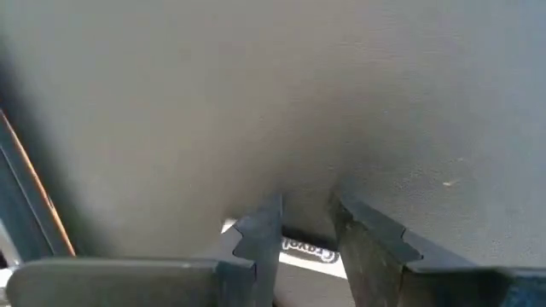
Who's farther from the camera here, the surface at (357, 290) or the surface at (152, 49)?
The surface at (152, 49)

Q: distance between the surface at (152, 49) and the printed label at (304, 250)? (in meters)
About 0.102 m

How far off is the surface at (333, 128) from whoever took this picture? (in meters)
About 0.104 m

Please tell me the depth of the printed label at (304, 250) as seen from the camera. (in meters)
About 0.110 m

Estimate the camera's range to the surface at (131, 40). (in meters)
About 0.112 m

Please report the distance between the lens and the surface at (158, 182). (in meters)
About 0.119 m

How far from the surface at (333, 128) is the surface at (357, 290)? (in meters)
About 0.055 m

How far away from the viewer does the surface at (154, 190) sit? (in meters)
About 0.119 m

